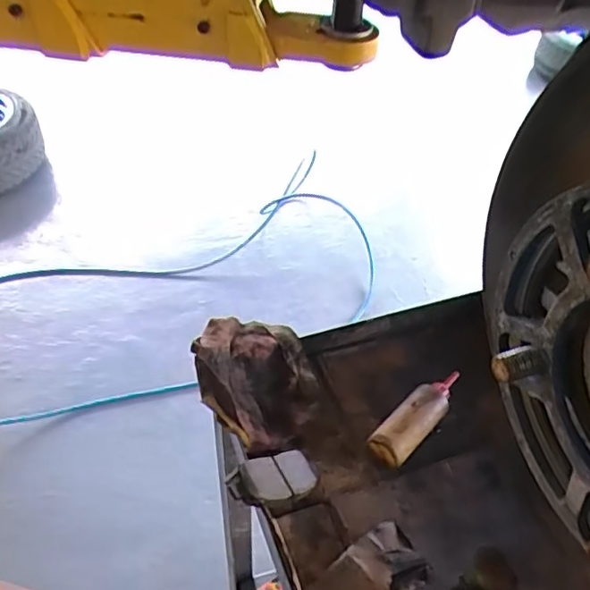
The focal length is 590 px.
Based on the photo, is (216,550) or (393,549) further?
(216,550)

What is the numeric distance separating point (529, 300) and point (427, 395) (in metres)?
0.448

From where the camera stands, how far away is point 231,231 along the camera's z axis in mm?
2258

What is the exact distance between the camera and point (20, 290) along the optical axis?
180.9 cm

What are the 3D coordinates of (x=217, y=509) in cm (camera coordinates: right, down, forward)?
(-18.0, 50.0, 137.9)

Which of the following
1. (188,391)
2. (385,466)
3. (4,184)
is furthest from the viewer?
(4,184)

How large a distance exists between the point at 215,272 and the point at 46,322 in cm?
51.7

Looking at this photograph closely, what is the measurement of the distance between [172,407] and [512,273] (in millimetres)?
1413

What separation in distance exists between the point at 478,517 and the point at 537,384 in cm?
40.9

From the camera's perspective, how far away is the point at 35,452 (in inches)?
59.35

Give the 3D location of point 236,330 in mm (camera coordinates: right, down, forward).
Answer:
(-69, 42, 700)

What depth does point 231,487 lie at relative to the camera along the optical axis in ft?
1.874

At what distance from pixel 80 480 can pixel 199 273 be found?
684 mm

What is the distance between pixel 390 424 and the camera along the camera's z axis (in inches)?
25.19

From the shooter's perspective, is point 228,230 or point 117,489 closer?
point 117,489

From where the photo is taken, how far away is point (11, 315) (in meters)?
1.762

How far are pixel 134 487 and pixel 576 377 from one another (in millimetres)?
1382

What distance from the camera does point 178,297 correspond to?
5.812 ft

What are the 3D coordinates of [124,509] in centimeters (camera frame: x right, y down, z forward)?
(-40.3, 50.6, 140.3)

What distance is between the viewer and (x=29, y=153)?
2280 mm

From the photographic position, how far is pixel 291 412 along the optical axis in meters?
0.680

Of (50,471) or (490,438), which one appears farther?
(50,471)

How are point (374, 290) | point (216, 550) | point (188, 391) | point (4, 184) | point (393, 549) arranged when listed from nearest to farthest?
point (393, 549), point (216, 550), point (188, 391), point (374, 290), point (4, 184)
